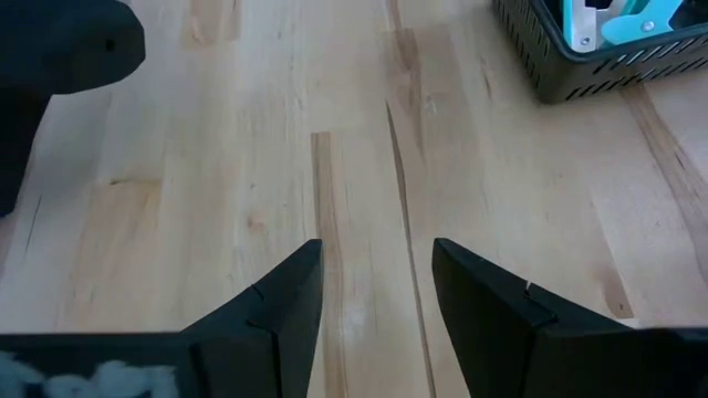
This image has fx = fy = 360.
Need depth of point column 689, row 290 from the camera. -> Estimated at 14.7 cm.
How far is point column 574, row 135 from me, looking through this camera? -> Looks like 17.9 cm.
How far back from the lens is point column 277, row 213? -> About 18.6 cm from the camera.
How far back from the lens is point column 434, row 112? -> Estimated at 19.5 cm.
What depth does the camera see point column 368, row 144 at? -> I'd estimate 19.3 cm.
How far off is point column 454, row 156 from whoever took this picture? -> Its depth is about 18.4 cm.
distance point column 25, row 210 and point column 368, row 144 -> About 20.4 cm, straight-line.
